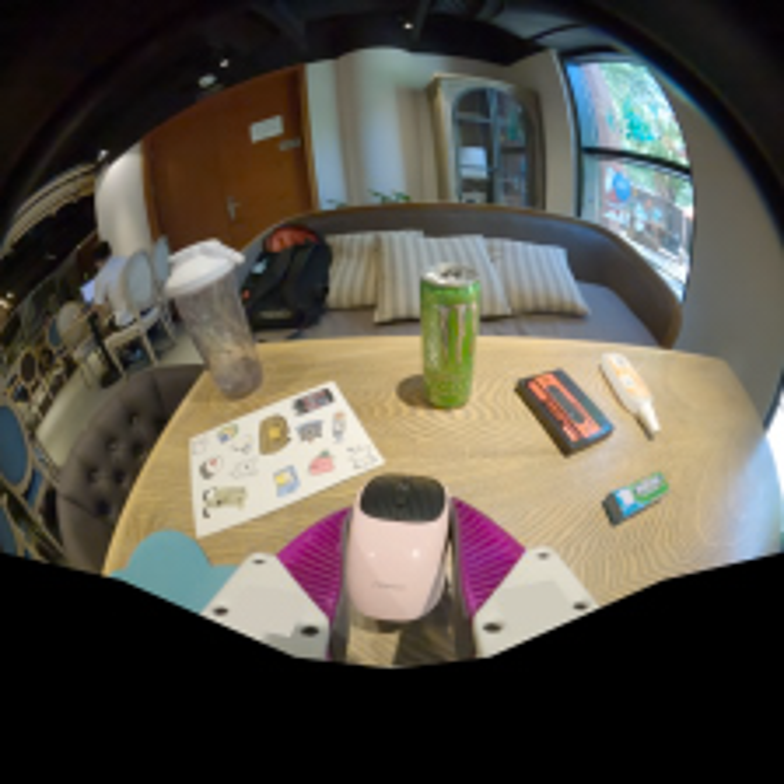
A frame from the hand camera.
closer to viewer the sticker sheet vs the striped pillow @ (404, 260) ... the sticker sheet
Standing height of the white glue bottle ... 2.1 cm
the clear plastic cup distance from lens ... 28.3 cm
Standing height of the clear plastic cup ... 19.7 cm
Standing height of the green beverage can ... 14.9 cm
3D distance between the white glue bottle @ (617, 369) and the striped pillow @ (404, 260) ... 86.4 cm
